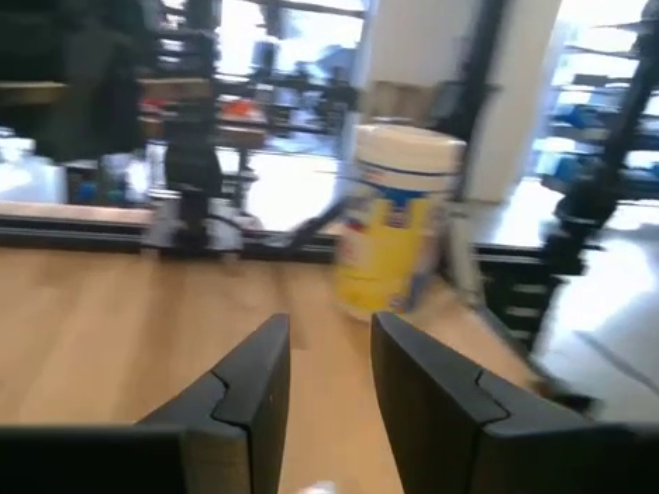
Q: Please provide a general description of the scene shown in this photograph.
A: The view looks between two dark gripper fingers across a wooden tabletop towards a blurred indoor space with bright windows. A yellow and white cylindrical container stands towards the far edge of the table. Dark frames and assorted cluttered items are visible in the background.
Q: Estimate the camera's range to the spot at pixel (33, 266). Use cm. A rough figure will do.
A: about 53 centimeters
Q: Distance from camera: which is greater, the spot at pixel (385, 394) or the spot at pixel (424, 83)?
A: the spot at pixel (424, 83)
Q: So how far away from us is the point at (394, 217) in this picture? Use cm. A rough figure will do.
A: about 47 centimeters
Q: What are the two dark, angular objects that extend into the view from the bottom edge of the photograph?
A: The fingers of a gripper.
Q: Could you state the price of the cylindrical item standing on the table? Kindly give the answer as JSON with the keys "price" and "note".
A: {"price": null, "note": "The price cannot be determined from the photograph."}
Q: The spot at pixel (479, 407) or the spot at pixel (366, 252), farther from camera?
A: the spot at pixel (366, 252)
